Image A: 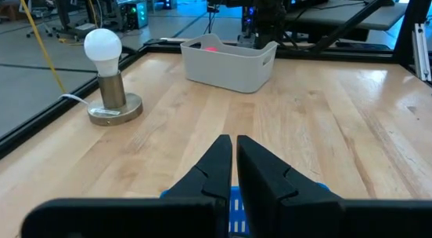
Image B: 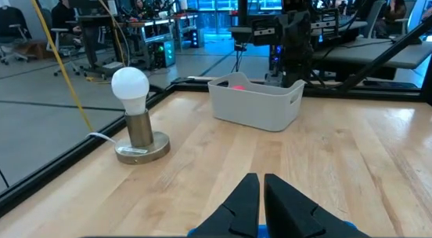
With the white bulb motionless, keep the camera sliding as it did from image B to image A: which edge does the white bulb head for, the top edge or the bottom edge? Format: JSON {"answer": "the top edge"}
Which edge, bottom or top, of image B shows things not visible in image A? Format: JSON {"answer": "top"}
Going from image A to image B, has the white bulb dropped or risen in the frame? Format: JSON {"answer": "dropped"}
